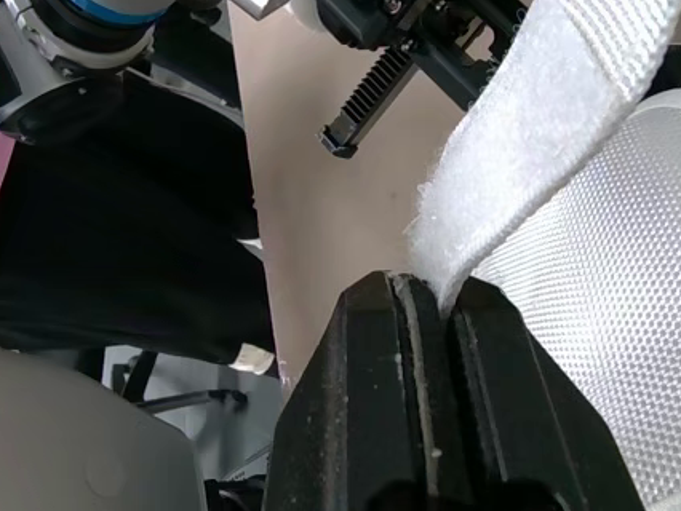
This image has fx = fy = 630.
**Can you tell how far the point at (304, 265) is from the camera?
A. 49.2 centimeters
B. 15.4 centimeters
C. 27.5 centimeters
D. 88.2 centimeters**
C.

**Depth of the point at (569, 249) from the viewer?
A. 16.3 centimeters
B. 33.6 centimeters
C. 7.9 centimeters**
A.

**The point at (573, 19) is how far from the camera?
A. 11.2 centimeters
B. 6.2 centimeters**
B.

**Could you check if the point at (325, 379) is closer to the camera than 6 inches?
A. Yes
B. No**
A.

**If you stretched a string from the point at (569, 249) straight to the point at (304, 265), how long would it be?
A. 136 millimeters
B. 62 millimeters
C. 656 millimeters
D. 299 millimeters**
A.

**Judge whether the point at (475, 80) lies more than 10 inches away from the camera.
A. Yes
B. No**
B.

